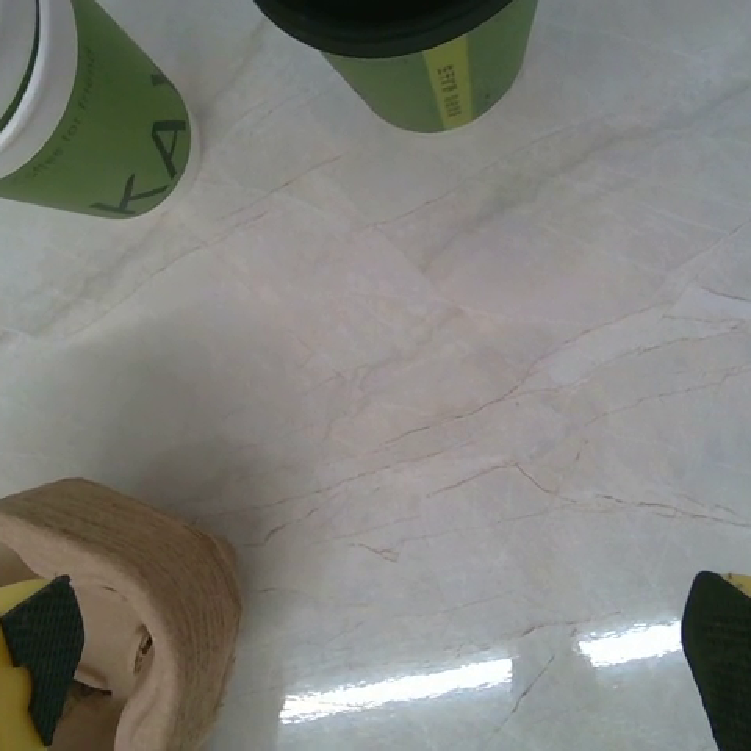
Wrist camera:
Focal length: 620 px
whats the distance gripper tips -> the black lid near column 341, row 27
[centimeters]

12.8 cm

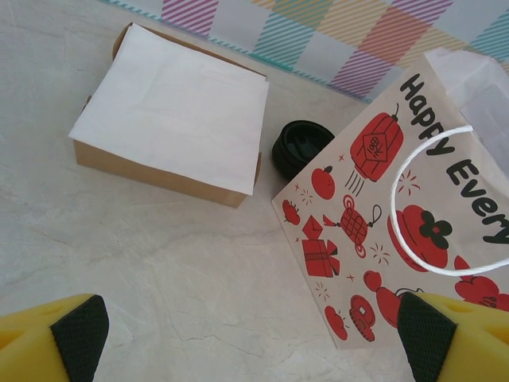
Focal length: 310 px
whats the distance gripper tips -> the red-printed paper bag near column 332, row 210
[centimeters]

26.5 cm

